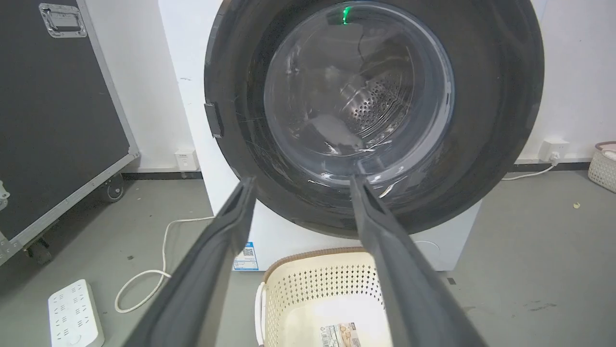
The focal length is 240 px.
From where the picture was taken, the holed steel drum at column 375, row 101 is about 45.7cm away.
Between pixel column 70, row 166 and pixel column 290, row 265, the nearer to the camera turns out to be pixel column 290, row 265.
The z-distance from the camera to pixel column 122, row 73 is 95.3cm.
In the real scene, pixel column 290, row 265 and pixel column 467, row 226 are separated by 42.1cm, point to point.
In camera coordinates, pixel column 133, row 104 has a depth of 102.0cm.
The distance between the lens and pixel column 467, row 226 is 54.1cm.
